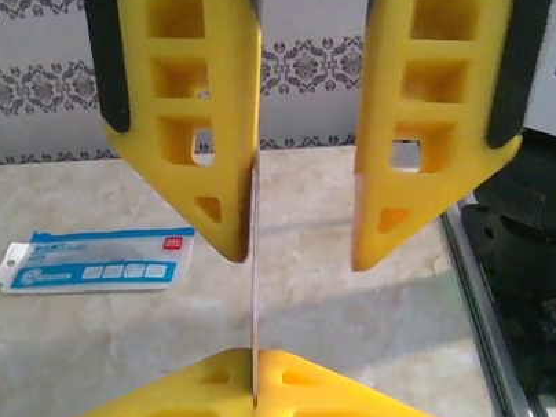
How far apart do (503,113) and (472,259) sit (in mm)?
407

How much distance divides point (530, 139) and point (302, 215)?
0.25 meters

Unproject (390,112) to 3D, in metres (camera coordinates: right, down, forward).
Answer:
(0.019, -0.017, 0.094)

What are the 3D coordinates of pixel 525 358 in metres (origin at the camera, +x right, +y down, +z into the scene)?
(0.168, 0.102, 0.381)

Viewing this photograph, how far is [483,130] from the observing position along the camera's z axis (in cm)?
9.5

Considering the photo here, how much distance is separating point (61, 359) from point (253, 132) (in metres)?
0.38

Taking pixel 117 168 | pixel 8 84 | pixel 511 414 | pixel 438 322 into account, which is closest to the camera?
pixel 511 414

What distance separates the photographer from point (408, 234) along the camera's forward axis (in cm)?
10.4

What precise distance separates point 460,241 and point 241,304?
0.671ft

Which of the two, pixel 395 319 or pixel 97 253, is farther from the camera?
pixel 97 253

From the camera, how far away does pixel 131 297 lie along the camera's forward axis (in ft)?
1.56

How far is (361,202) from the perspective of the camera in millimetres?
105

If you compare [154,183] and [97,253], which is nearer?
[154,183]

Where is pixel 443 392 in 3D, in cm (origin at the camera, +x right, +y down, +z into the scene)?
(11.2, 12.4, 37.6)

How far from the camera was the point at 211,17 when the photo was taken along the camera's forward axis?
3.54 inches

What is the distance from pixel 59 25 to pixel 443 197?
68.0 centimetres

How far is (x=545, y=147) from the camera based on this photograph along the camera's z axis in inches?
13.44

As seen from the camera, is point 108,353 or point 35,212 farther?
point 35,212

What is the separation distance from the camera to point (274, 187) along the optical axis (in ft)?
1.95

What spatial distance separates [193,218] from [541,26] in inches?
2.73

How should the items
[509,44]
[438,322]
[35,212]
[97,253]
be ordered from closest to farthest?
[509,44], [438,322], [97,253], [35,212]

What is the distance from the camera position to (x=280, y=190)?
0.59 meters

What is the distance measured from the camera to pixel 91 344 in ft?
1.44
